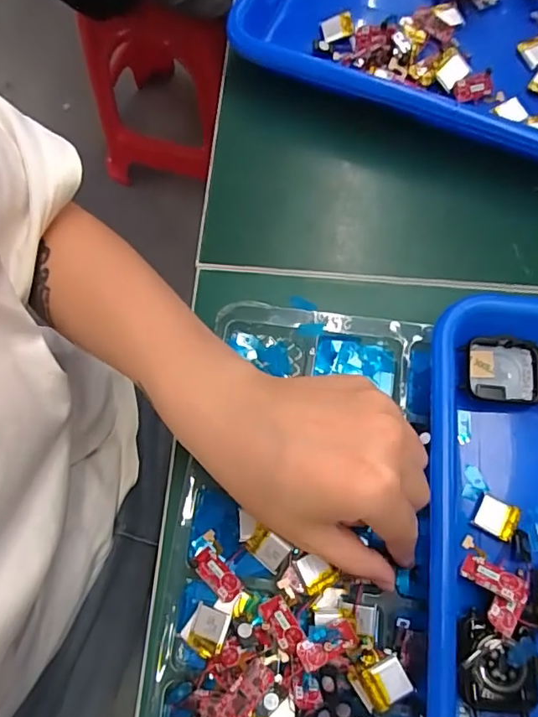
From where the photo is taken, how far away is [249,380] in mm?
238

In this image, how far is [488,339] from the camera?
11.16 inches

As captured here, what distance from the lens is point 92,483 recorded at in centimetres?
39.7

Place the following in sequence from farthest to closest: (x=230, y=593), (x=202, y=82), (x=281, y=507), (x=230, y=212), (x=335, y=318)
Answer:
(x=202, y=82)
(x=230, y=212)
(x=335, y=318)
(x=230, y=593)
(x=281, y=507)

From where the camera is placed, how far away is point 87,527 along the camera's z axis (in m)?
0.380

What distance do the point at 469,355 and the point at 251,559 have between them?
0.161 metres

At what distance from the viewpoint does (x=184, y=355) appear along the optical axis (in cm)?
25.6

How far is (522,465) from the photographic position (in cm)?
27.0

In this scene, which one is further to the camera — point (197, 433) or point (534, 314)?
point (534, 314)

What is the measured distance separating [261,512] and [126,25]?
1061mm

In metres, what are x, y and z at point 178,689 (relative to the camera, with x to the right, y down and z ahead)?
(-0.044, 0.163, 0.233)

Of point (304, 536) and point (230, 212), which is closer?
point (304, 536)

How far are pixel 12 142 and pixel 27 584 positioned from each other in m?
0.233

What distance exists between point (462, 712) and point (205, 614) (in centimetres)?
12.9

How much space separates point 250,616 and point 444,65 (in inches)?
14.13

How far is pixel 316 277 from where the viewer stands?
1.080 ft

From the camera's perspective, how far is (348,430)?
21.1 cm

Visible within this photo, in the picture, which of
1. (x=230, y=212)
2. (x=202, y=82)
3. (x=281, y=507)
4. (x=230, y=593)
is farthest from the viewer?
(x=202, y=82)

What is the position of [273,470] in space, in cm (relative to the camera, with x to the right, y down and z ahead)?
(0.2, 4.8, 21.0)

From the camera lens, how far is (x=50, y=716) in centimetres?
39.4

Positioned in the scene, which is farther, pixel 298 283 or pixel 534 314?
pixel 298 283

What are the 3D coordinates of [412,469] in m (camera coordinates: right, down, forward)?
(0.063, 0.050, 0.221)

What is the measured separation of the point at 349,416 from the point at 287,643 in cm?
12.1
